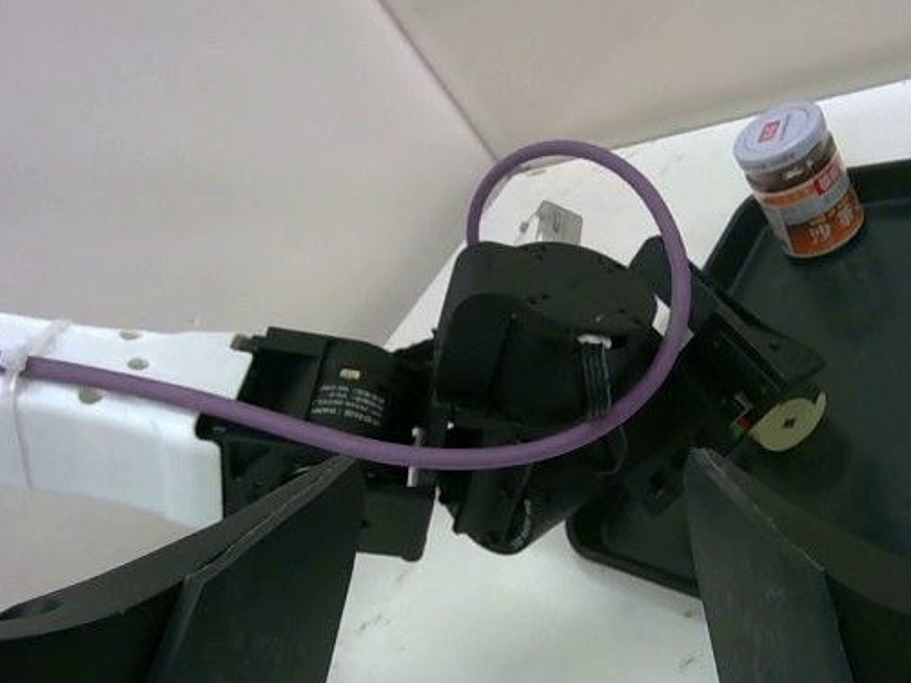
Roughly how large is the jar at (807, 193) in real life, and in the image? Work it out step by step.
True span ≈ 10.6 cm
Endpoints: (768, 111), (833, 249)
Apparent span = √((833 − 768)² + (249 − 111)²) = 153 px
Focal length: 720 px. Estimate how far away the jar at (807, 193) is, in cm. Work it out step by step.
Distance from the camera = focal length × true span / apparent span = 720 × 10.6 / 153 = 49.9 cm
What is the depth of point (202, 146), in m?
0.765
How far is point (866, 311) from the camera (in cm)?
46.0
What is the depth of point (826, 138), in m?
0.467
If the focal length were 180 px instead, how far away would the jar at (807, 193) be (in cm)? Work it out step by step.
Distance from the camera = focal length × true span / apparent span = 180 × 10.6 / 153 = 12.5 cm
